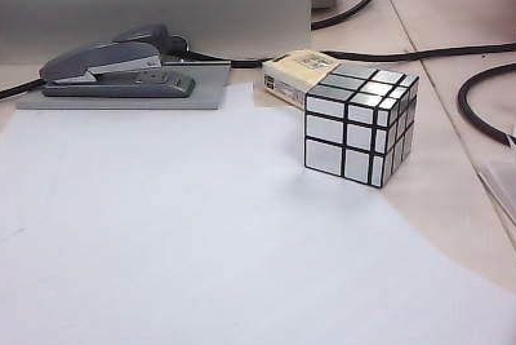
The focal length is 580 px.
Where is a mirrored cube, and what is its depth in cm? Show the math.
Pixel: (359, 119)
Edge pixels: (347, 178), (370, 68)
Size in pixels = sqrt((370 - 347)^2 + (178 - 68)^2) = 112 px
Real size: about 7.7 cm
Depth = focal length * real size / size in pixels = 580 * 7.7 / 112 = 39.9 cm
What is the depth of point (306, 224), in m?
0.357
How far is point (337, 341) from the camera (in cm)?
28.0
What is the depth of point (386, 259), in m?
0.327
